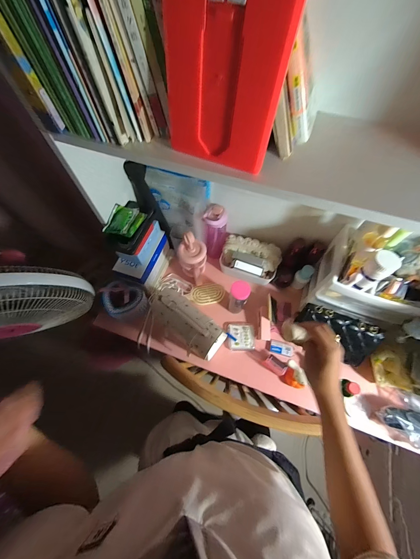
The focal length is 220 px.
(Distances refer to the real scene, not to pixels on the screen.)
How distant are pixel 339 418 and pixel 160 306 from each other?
42.4 cm

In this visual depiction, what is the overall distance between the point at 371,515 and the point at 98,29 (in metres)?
0.69

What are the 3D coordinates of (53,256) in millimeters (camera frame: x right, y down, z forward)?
(-1035, -155, 1444)

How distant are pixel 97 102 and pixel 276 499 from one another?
1.774 feet

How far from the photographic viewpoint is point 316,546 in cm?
20.2

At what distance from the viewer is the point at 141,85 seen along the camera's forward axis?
0.31 m

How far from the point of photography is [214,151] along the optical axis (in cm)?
32.6

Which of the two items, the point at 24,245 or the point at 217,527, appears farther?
the point at 24,245

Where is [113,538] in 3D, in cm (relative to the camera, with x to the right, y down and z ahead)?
(-8.4, 22.4, 18.9)

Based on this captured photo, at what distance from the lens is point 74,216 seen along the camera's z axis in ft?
4.66

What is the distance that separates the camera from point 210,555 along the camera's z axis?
0.18m

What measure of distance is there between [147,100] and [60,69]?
0.366ft

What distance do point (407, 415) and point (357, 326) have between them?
0.760 feet

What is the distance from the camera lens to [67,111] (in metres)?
0.34

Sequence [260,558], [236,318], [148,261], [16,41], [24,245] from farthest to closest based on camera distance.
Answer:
1. [24,245]
2. [236,318]
3. [148,261]
4. [16,41]
5. [260,558]

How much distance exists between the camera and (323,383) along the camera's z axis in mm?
344

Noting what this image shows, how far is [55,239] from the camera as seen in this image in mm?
1420

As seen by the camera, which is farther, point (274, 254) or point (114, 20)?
point (274, 254)

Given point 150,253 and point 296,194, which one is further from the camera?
point 150,253

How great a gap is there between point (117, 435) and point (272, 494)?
4.408 ft

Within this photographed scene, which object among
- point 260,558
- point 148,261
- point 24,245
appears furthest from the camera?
point 24,245

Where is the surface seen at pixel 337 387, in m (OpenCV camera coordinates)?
(0.201, 0.172, 0.346)

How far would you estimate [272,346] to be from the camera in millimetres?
687
